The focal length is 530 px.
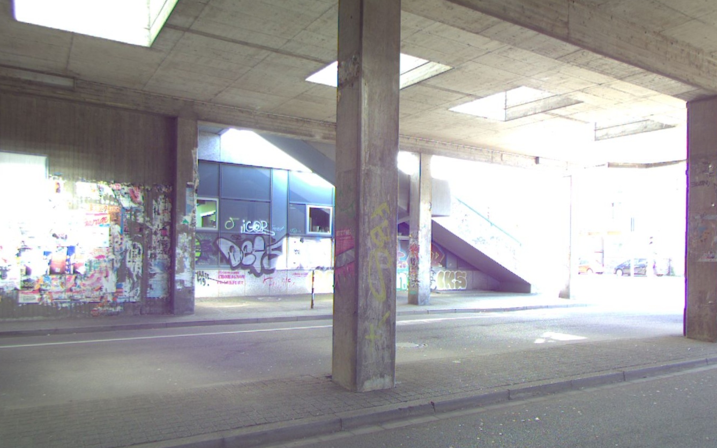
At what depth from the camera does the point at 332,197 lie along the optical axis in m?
5.56

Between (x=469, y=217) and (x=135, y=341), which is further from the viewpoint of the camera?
(x=469, y=217)

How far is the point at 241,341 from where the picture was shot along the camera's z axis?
8535 mm

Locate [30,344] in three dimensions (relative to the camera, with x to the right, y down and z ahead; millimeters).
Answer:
(-5079, 1801, 8063)

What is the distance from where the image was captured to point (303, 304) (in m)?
14.2

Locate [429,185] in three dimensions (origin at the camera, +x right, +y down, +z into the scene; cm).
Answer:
(226, -117, 1693)

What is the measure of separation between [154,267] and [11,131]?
3860mm

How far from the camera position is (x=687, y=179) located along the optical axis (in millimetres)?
9354

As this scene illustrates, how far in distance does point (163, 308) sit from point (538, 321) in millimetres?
8530

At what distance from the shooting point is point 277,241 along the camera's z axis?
57.4 feet

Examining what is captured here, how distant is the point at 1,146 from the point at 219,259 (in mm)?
6900

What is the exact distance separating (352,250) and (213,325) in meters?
6.52

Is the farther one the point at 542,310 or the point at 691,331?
the point at 542,310

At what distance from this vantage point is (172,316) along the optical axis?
439 inches

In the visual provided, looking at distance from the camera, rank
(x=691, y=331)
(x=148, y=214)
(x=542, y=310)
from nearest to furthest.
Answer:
(x=691, y=331) < (x=148, y=214) < (x=542, y=310)

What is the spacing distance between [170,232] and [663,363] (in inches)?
397

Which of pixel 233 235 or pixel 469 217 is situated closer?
pixel 233 235

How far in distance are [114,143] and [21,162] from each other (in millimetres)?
1842

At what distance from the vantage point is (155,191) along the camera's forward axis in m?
12.2

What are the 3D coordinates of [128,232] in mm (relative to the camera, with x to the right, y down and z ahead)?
(-5178, 184, 11886)

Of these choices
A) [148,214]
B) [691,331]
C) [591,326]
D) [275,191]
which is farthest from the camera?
[275,191]

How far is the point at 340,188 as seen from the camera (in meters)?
5.46

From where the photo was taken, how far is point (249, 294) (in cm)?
1650
